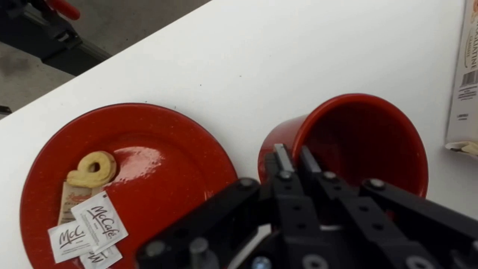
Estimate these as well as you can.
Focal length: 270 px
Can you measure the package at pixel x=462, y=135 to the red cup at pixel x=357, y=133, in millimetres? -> approx. 201 mm
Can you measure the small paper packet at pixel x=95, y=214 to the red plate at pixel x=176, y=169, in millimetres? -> approx. 112 mm
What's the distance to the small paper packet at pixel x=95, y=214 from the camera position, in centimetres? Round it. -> approx. 33 cm
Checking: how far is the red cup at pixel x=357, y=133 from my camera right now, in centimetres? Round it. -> approx. 21 cm
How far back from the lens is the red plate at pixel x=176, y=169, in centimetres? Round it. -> approx. 34 cm
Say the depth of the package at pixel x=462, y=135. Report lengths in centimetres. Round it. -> approx. 32 cm
